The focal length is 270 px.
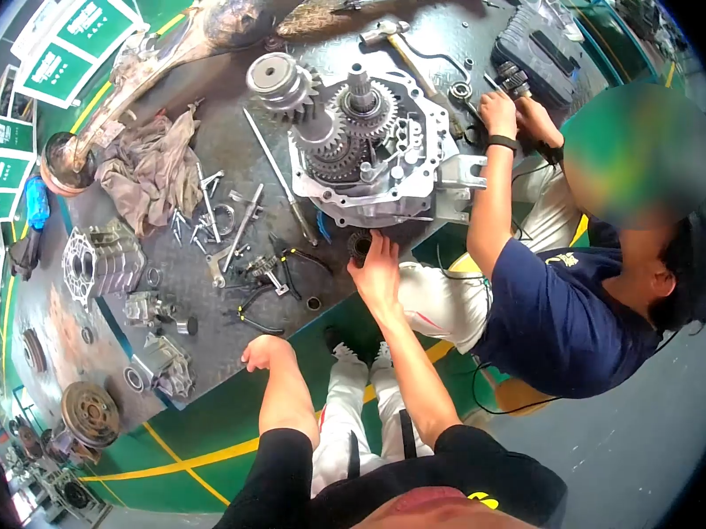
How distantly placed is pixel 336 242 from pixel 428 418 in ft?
1.343

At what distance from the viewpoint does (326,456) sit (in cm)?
59.7

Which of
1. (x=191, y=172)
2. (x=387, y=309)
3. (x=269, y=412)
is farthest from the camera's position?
(x=191, y=172)

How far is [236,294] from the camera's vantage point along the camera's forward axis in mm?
614

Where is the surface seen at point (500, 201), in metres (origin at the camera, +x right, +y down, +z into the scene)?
(0.276, -0.115, 0.443)

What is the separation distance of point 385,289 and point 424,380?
7.13 inches

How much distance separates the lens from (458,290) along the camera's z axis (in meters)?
0.608

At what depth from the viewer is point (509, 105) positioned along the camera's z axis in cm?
46.9

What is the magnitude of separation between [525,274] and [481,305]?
29.2 centimetres

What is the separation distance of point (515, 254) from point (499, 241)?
0.131 feet

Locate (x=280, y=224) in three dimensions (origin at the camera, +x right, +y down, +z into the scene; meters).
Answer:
(-0.163, -0.090, 0.595)

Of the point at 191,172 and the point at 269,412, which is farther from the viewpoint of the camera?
the point at 191,172

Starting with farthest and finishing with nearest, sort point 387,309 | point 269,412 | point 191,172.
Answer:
point 191,172
point 387,309
point 269,412

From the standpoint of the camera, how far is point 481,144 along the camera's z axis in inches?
22.55

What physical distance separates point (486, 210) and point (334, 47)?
56.4cm

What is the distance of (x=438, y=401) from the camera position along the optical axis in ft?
1.324

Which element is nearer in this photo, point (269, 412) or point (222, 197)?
point (269, 412)

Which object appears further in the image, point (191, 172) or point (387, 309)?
point (191, 172)

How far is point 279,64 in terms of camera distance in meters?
0.132

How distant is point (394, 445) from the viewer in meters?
0.627

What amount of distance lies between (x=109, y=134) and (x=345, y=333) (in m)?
1.266

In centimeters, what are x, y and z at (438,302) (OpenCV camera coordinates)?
(18.8, 8.2, 57.1)

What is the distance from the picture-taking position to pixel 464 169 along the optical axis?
1.136 ft
